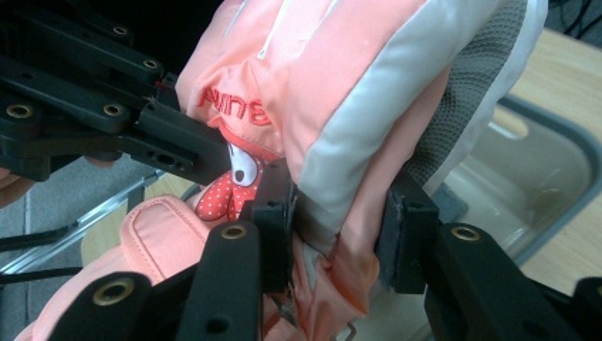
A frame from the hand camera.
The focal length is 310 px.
<question>i need the depth for the glove seen at (341, 84)
a: 0.034 meters
b: 0.068 meters</question>
<answer>b</answer>
<question>Is the surface at (450, 93) more remote from the camera than the surface at (518, 111)?
a: Yes
b: No</question>
<answer>b</answer>
<question>For the surface at (591, 121) and the surface at (315, 279), whose distance to the camera is larger?
a: the surface at (315, 279)
b: the surface at (591, 121)</question>
<answer>b</answer>
<question>Is the surface at (344, 77) set back farther from the camera than the surface at (16, 80)?
a: No
b: Yes</question>
<answer>a</answer>
